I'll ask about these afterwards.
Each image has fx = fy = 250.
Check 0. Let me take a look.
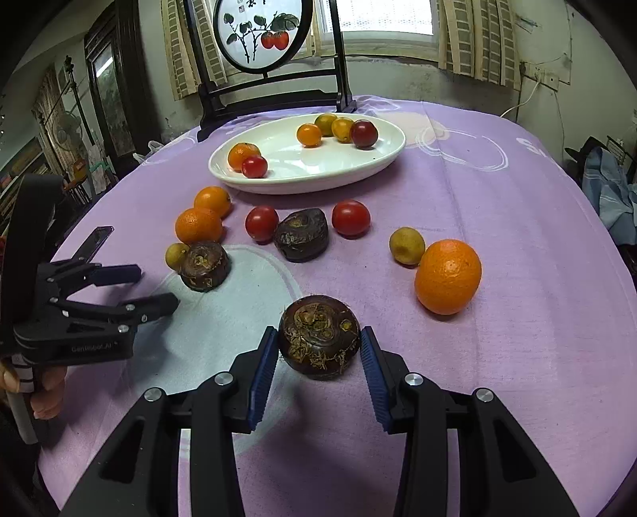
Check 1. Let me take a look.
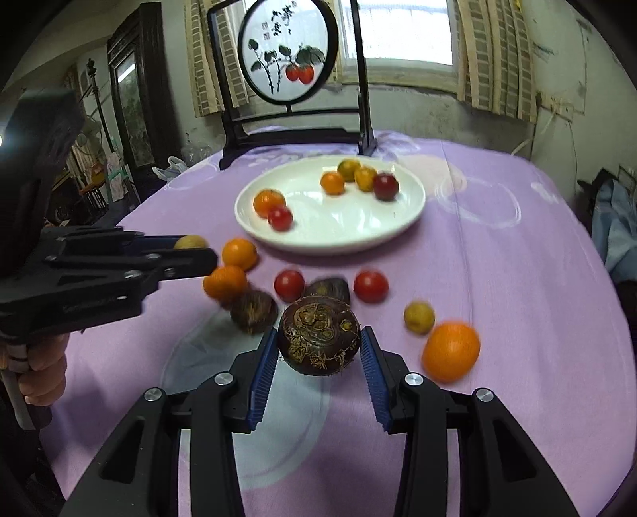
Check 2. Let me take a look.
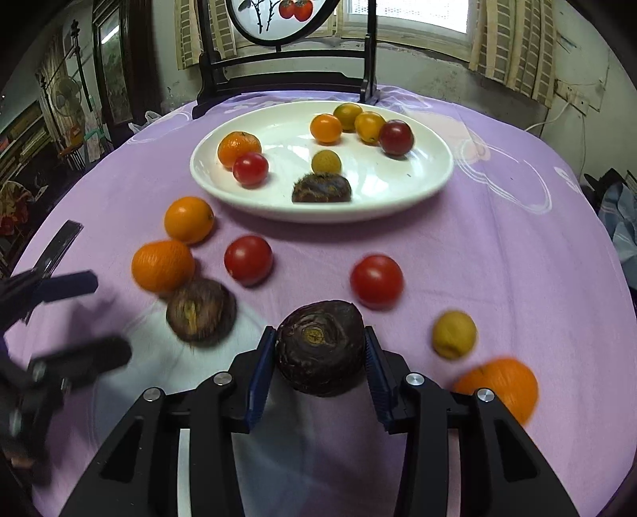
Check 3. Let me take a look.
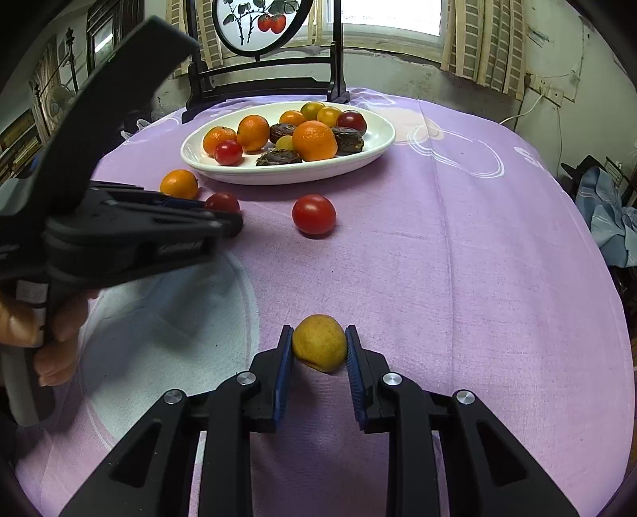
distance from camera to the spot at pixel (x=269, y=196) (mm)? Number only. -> 211
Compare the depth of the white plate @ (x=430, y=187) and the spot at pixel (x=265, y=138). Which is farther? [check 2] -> spot at pixel (x=265, y=138)
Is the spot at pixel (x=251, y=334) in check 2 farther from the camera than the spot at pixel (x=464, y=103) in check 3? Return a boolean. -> False
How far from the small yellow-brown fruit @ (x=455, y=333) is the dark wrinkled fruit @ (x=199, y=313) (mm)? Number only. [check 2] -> 133
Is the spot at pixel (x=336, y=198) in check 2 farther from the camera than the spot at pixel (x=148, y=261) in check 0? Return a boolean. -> False
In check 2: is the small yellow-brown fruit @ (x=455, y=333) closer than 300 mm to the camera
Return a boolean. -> True
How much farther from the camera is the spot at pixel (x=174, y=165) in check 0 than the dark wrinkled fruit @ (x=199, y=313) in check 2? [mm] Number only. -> 268
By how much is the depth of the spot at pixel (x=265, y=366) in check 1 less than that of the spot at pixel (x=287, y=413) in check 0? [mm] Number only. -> 28
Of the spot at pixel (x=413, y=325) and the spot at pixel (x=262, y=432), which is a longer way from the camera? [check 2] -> spot at pixel (x=413, y=325)
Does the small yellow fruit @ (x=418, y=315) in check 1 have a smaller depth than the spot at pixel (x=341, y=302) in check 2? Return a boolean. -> False
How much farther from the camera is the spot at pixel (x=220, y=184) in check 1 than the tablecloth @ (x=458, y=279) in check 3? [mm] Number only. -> 307
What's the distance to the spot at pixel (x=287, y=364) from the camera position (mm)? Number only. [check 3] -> 93
